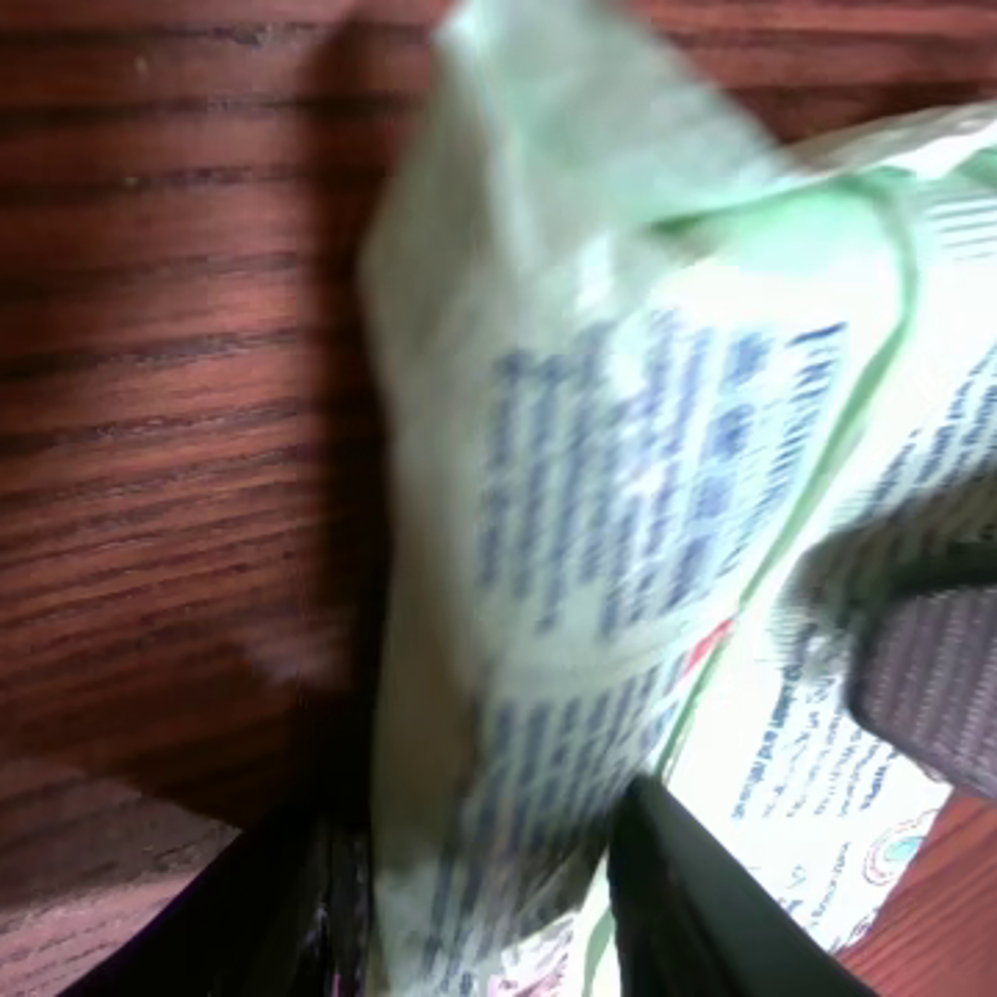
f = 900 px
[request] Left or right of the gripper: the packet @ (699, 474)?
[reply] right
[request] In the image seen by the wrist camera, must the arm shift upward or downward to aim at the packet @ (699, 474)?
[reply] up
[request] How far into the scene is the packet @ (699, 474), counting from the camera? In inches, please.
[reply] 2.8
